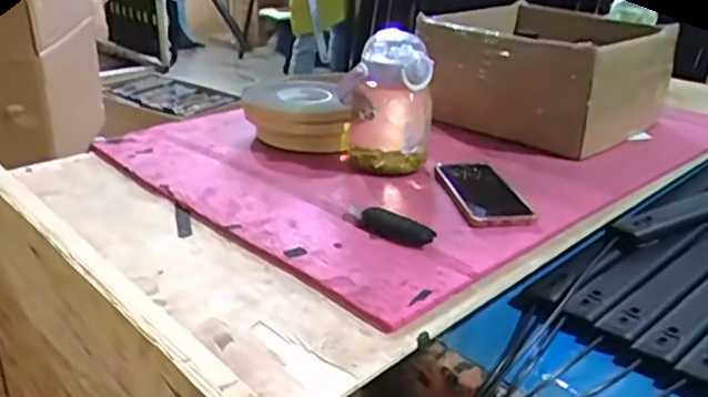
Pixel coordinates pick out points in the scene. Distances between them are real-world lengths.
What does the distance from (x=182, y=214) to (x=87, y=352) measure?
0.736ft

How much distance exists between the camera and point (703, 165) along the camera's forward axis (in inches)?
43.49

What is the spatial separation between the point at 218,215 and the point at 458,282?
27.5 cm

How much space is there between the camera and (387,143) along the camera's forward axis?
80.0cm

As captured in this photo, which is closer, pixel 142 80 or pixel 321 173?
pixel 321 173

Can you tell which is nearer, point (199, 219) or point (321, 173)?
point (199, 219)

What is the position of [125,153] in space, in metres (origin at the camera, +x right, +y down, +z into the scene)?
(-0.306, -0.060, 0.858)

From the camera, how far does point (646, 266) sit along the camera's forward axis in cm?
76.2

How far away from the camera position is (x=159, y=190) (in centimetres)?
76.6

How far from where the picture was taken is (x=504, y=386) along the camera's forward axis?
0.569 m

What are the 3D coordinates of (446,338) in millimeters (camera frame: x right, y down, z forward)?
(97, 146, 667)

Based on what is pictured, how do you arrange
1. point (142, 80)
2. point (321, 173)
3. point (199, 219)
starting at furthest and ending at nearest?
point (142, 80) > point (321, 173) > point (199, 219)

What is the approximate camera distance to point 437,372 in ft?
2.001

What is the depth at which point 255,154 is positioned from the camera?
87.0 centimetres

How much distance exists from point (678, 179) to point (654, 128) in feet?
0.293

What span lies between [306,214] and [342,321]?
0.188 m

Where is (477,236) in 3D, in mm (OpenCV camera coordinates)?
(133, 41, 689)

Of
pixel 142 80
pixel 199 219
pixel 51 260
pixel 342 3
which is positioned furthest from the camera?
pixel 342 3

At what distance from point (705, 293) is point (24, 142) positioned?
109.7 centimetres

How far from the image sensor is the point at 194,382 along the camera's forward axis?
0.390 m

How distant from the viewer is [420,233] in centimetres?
66.2

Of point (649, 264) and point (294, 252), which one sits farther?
point (649, 264)

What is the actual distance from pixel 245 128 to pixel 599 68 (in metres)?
0.496
